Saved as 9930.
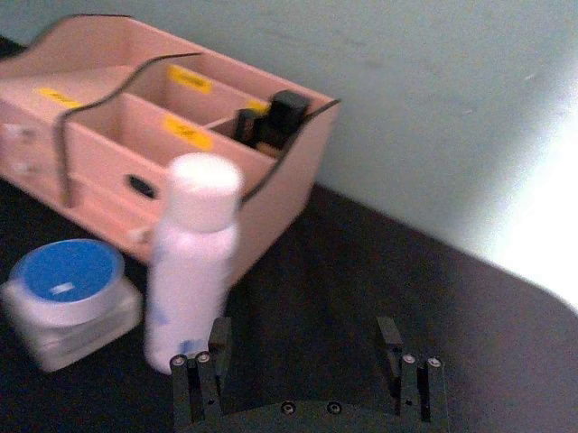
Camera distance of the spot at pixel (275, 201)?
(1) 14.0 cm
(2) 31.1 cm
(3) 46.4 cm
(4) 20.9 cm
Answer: 2
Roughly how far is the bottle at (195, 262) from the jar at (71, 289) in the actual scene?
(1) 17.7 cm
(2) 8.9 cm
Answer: 2
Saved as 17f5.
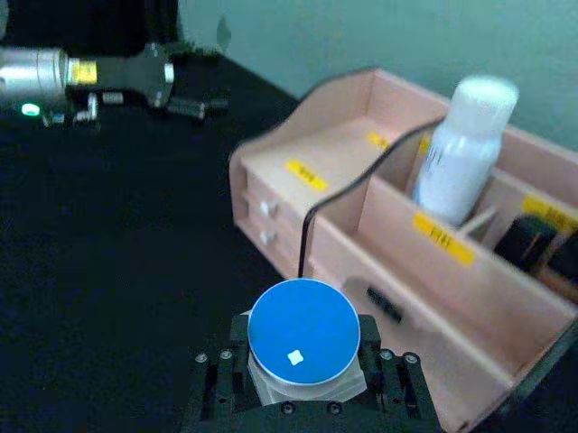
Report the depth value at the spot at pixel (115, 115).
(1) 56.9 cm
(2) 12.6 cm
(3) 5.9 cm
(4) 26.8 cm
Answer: 1
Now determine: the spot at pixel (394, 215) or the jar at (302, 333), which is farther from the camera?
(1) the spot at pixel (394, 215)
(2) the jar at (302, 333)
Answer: 1
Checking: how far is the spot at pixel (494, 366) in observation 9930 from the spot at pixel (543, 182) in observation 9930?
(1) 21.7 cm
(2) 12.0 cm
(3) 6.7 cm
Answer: 1
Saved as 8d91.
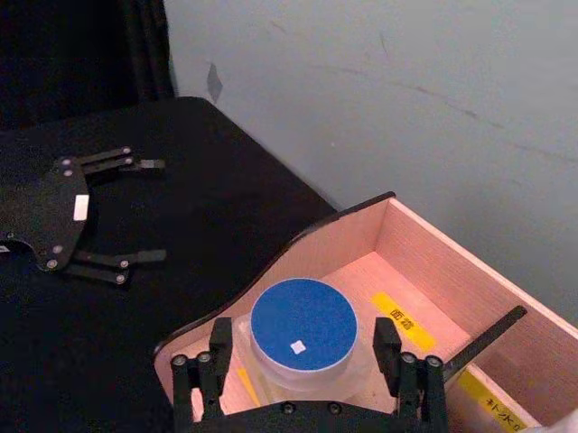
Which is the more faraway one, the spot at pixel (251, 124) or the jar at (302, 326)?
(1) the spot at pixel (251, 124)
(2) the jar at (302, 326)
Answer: 1
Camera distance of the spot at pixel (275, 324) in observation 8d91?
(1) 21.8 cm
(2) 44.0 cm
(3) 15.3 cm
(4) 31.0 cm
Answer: 3
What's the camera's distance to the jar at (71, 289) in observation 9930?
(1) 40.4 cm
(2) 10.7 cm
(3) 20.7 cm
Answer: 3
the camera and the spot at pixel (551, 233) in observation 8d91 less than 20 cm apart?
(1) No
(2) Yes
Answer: 1
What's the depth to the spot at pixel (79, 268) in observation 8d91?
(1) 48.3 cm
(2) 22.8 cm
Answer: 2
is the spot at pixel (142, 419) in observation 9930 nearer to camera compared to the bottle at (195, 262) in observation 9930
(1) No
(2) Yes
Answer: 1
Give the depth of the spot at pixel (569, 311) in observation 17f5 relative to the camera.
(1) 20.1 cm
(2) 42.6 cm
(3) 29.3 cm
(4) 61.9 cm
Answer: 1
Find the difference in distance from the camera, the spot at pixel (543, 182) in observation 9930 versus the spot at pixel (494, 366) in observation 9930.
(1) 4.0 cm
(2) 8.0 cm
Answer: 2
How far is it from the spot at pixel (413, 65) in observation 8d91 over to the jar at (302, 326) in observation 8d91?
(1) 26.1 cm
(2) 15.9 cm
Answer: 1
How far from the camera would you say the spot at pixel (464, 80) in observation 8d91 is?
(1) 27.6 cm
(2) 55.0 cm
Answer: 1
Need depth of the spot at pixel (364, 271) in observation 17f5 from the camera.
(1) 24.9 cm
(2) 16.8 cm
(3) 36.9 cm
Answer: 1
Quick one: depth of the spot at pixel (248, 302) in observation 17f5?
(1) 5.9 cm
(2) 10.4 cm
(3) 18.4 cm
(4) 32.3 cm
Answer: 4
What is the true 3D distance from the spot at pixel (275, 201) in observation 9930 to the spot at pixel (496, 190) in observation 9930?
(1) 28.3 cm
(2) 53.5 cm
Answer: 1
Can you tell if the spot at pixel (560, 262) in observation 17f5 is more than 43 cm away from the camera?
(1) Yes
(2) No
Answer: 2
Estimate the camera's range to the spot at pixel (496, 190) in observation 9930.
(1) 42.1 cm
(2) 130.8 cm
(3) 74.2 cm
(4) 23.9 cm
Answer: 1
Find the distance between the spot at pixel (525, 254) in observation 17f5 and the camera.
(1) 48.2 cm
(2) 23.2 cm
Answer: 2
